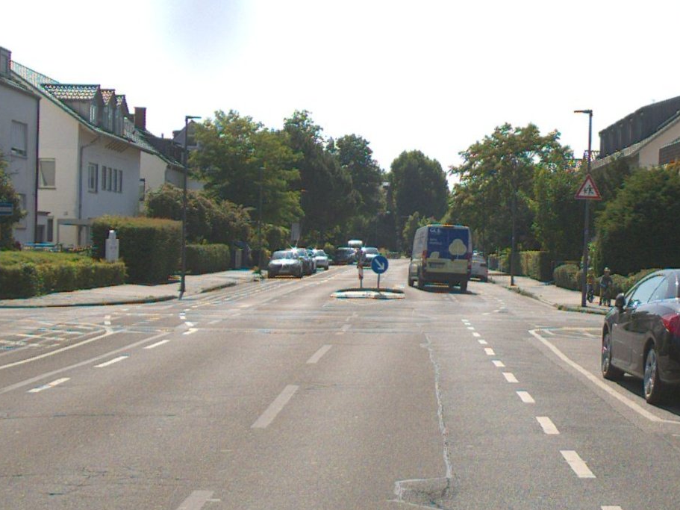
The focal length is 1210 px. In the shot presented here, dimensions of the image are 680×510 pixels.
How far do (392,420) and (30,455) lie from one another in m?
3.27

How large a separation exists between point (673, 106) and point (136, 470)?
207 feet

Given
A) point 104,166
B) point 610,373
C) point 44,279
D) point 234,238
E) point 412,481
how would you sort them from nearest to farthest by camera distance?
point 412,481 < point 610,373 < point 44,279 < point 104,166 < point 234,238

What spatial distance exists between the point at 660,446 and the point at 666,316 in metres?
3.21

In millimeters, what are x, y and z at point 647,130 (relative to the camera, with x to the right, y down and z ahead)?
(17451, -6752, 67467)

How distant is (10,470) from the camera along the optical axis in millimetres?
8228

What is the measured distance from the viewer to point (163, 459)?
868 cm

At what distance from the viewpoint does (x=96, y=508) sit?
276 inches

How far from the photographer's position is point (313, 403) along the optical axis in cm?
1183

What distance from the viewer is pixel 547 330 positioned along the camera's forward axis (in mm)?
23926

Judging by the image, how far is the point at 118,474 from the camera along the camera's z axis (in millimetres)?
8065

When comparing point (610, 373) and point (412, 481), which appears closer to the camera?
point (412, 481)

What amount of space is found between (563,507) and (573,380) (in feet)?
23.9

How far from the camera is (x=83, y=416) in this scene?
1098 cm

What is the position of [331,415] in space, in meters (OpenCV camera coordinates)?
(-0.08, 1.39, 10.98)

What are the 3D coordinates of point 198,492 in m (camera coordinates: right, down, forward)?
(-0.87, 1.39, 7.48)

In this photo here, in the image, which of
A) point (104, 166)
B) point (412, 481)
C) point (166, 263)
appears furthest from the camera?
point (104, 166)

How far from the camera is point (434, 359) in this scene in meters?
16.8

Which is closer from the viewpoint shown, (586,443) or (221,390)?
(586,443)

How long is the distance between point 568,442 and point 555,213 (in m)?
56.2

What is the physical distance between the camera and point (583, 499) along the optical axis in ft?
23.9

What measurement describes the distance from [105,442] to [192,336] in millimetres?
11727

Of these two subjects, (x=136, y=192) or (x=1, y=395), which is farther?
(x=136, y=192)
